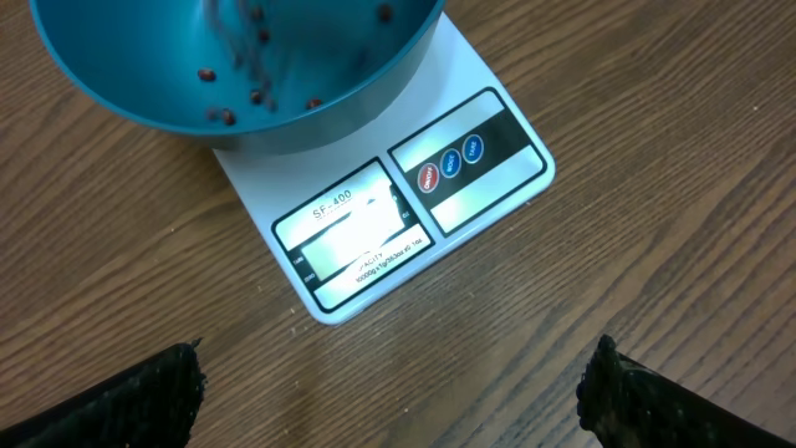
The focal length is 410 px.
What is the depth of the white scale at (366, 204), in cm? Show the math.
Real span ~ 15.1 cm
Edges: (268, 244), (506, 93)
Apparent span = sqrt((506 - 268)**2 + (244 - 93)**2) = 282 px
Distance = focal length * real span / apparent span = 410 * 15.1 / 282 = 22.0 cm
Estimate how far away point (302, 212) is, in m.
0.212
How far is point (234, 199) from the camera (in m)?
0.238
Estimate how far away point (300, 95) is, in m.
0.214
